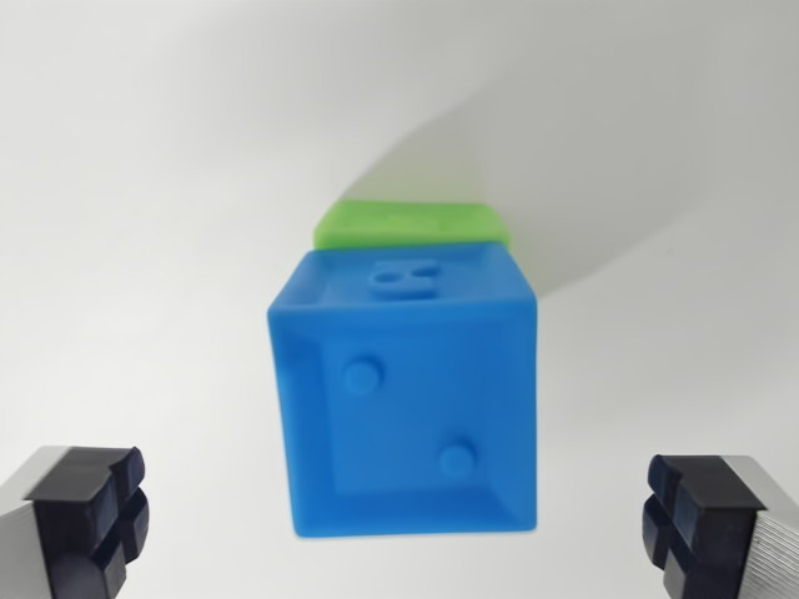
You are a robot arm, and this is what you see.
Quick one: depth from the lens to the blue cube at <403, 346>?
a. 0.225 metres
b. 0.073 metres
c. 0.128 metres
c

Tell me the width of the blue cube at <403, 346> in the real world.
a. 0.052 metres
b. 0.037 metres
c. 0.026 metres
a

